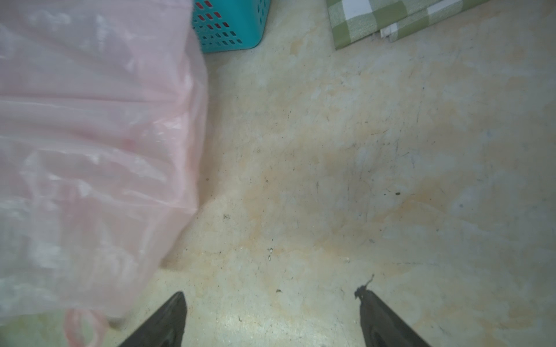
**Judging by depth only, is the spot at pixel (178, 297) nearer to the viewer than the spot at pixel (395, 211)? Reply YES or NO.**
YES

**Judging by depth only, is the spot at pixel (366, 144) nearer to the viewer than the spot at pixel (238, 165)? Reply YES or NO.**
YES

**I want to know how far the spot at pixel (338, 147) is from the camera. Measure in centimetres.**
18.9 cm

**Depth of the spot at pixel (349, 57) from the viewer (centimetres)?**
19.9 cm

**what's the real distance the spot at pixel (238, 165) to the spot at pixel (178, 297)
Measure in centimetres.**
15.3 cm

